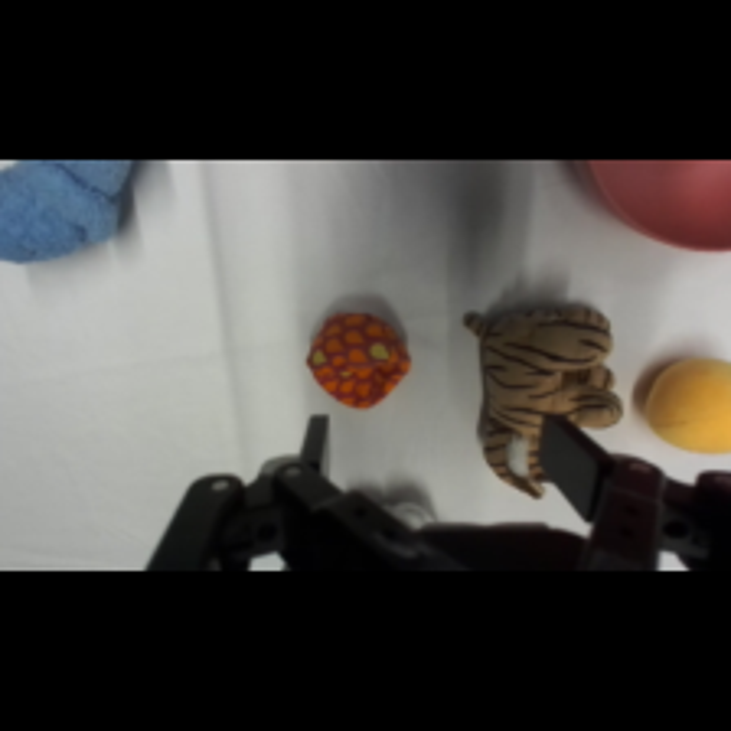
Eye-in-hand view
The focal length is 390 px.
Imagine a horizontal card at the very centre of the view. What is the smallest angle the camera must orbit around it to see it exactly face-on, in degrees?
18 deg
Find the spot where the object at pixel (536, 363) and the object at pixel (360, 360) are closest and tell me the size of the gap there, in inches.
1.8 in
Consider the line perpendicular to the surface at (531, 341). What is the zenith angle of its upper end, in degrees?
52 deg
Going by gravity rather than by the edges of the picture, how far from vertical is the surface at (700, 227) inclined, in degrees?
30 deg
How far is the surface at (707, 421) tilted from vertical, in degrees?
65 deg
